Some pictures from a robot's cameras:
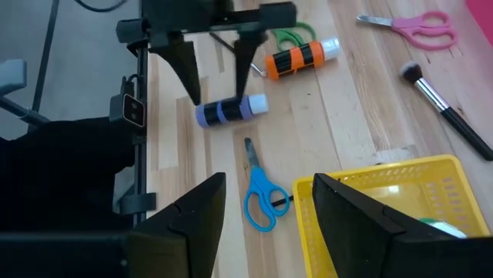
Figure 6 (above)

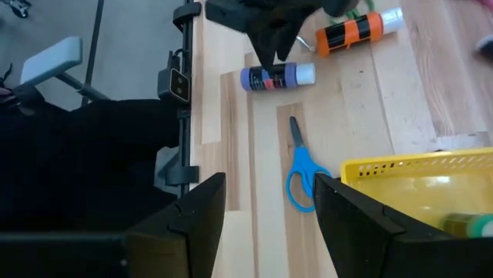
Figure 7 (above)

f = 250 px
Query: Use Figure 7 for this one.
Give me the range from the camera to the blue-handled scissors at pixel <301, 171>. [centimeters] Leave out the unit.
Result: 31.0
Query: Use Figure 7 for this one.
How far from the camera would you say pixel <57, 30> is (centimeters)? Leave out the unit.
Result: 221.5
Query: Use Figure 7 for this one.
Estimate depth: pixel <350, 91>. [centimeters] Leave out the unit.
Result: 32.2
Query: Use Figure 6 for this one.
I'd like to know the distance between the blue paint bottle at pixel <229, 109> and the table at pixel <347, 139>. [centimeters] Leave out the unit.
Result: 15.9
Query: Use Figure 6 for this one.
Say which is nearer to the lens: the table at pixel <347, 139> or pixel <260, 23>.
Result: pixel <260, 23>
